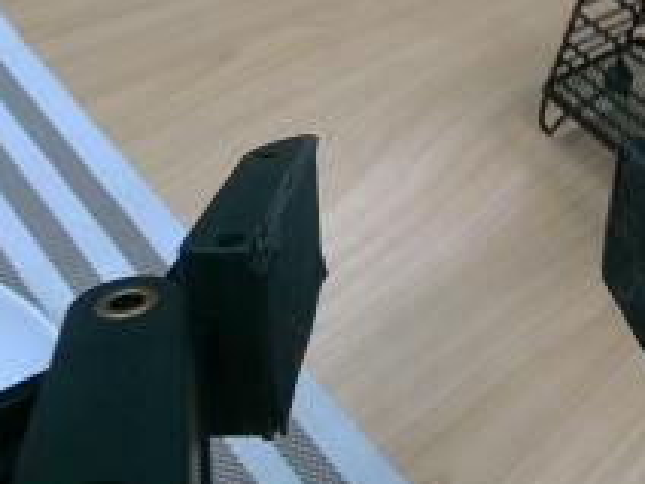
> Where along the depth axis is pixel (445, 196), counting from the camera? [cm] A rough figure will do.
30 cm, roughly.
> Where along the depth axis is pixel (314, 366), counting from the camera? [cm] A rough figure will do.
25 cm, roughly.
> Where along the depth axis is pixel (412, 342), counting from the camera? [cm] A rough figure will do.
26 cm, roughly.
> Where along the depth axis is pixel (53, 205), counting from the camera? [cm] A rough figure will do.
29 cm, roughly.
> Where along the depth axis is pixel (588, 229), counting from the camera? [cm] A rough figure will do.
29 cm, roughly.
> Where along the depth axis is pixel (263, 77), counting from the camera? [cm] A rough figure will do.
34 cm, roughly.
